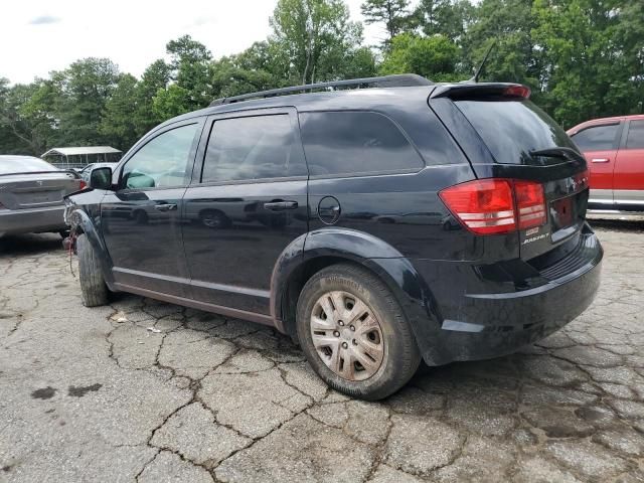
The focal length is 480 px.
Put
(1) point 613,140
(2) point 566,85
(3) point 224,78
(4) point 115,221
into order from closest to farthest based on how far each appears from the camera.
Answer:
1. (4) point 115,221
2. (1) point 613,140
3. (2) point 566,85
4. (3) point 224,78

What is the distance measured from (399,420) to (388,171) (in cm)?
121

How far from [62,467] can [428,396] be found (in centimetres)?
176

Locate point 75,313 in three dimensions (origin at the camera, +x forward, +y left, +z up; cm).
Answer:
(421, 214, -63)

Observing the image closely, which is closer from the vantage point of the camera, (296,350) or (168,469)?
(168,469)

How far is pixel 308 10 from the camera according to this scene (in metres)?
55.4

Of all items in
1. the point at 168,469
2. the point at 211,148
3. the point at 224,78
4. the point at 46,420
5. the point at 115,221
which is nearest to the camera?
the point at 168,469

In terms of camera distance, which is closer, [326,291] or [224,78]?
[326,291]

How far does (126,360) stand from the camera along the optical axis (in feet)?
10.5

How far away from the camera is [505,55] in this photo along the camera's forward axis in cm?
3503

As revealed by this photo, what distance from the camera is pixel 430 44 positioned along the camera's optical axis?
41938mm

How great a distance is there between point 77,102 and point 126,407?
262 ft

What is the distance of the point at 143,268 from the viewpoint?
369 centimetres

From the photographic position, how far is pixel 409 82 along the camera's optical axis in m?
2.59

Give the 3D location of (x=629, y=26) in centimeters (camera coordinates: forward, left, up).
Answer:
(2678, -1703, 1190)

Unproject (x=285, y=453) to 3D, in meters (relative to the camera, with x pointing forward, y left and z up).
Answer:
(2.14, 0.16, -0.94)

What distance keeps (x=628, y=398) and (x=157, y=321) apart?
10.7ft

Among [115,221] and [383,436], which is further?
[115,221]

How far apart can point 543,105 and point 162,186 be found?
3605 centimetres

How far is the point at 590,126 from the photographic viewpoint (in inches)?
292

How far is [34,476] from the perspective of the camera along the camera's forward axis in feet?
6.76

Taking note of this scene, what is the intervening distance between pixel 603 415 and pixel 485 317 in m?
0.84

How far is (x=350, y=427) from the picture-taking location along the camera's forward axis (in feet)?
7.63
